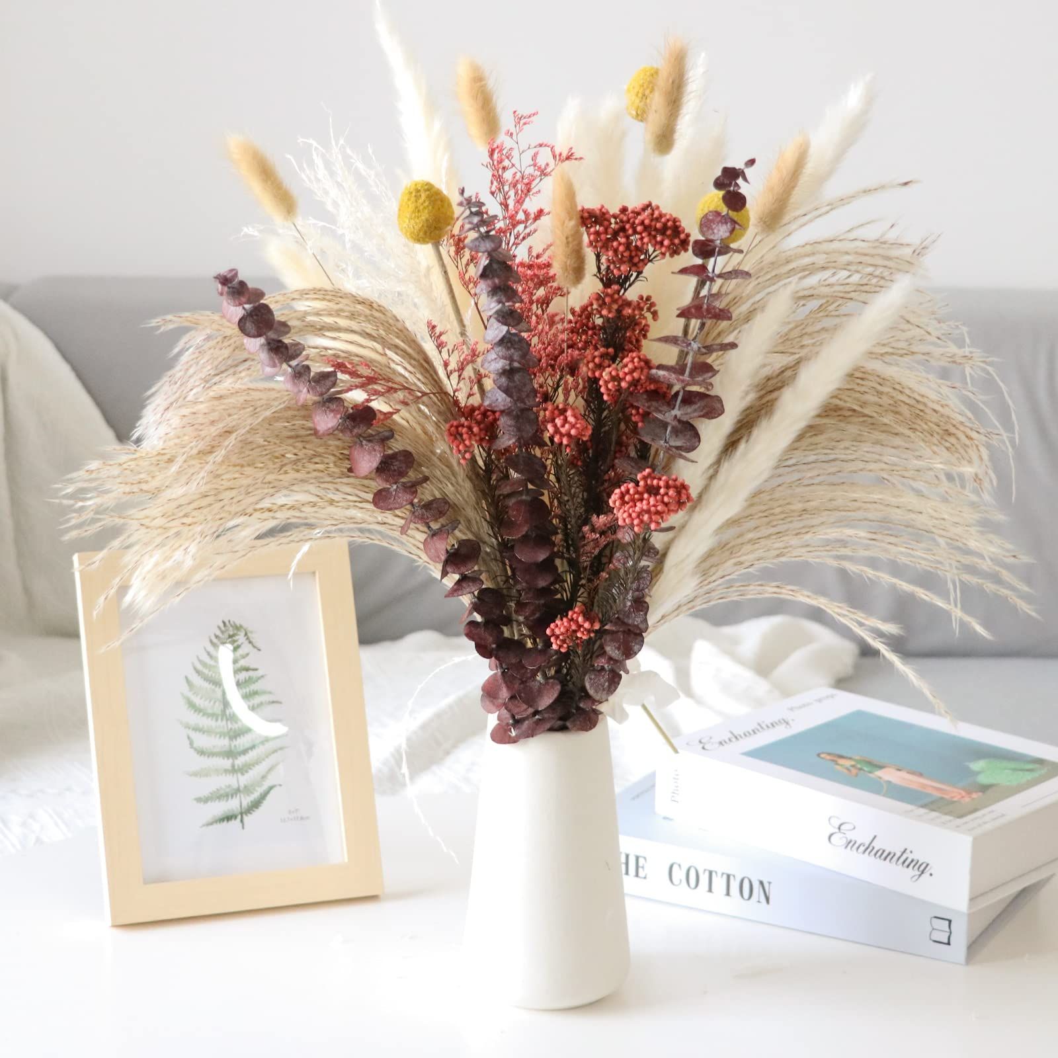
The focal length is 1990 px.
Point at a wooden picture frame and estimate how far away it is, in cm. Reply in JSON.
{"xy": [341, 752], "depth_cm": 135.6}
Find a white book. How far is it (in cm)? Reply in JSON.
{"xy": [789, 887], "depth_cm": 130.9}
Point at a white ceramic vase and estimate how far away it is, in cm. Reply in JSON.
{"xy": [548, 874], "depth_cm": 117.1}
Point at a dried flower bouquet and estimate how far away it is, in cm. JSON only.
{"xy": [569, 389], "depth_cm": 114.0}
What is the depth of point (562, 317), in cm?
113.1
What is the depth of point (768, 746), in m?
1.387
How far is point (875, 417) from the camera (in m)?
1.171
